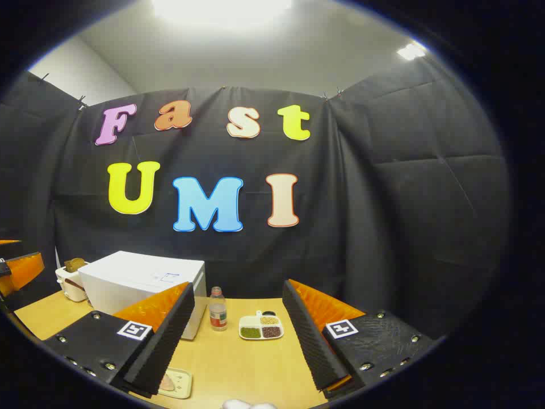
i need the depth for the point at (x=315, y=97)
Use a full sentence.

The estimated depth of the point at (x=315, y=97) from the camera is 103.1 centimetres.

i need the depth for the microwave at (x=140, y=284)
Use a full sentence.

The camera is separated from the microwave at (x=140, y=284) by 35.9 centimetres.

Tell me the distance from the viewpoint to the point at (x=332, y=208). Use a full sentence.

The camera sees the point at (x=332, y=208) at a depth of 95.4 centimetres.

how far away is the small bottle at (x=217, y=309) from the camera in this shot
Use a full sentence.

From the lens, the small bottle at (x=217, y=309) is about 46.6 centimetres away.

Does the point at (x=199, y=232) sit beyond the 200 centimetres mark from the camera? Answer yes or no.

no

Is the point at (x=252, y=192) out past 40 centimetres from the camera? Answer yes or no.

yes

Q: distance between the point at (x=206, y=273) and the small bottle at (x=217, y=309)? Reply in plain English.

Straight-line distance, the point at (x=206, y=273) to the small bottle at (x=217, y=309): 38.0 centimetres.

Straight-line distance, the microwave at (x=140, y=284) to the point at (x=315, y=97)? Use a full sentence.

A string stretched from the microwave at (x=140, y=284) to the point at (x=315, y=97) would measure 144.4 centimetres.

